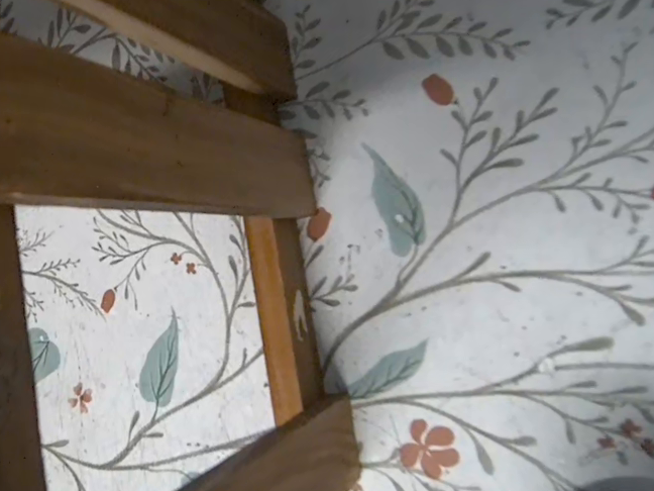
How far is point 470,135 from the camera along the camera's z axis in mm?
212

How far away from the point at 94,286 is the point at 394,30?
137 mm

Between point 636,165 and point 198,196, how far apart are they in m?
0.118

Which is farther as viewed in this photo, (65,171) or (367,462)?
(367,462)

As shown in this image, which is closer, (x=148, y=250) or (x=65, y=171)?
(x=65, y=171)

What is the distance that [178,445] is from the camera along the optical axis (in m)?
0.241

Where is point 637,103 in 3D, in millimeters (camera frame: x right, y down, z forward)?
(76, -35, 201)

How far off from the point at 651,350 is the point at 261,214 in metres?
0.104

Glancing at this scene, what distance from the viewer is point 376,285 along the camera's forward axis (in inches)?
8.67

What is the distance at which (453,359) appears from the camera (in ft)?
0.702

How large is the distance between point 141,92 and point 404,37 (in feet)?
0.356

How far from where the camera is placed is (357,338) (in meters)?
0.222

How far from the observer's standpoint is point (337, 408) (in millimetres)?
208

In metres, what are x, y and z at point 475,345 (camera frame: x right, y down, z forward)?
(0.039, 0.026, 0.212)

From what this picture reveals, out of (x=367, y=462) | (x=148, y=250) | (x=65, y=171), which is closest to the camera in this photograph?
(x=65, y=171)

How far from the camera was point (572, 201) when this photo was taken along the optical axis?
20.5 centimetres

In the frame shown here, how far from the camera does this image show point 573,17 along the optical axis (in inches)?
8.05

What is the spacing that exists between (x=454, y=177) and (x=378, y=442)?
7.8cm

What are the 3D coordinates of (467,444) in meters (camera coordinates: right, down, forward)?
(0.037, 0.053, 0.213)

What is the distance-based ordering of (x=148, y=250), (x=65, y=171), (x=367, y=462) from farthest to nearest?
1. (x=148, y=250)
2. (x=367, y=462)
3. (x=65, y=171)

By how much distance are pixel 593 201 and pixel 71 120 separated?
146 millimetres

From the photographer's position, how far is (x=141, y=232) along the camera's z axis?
24.5cm
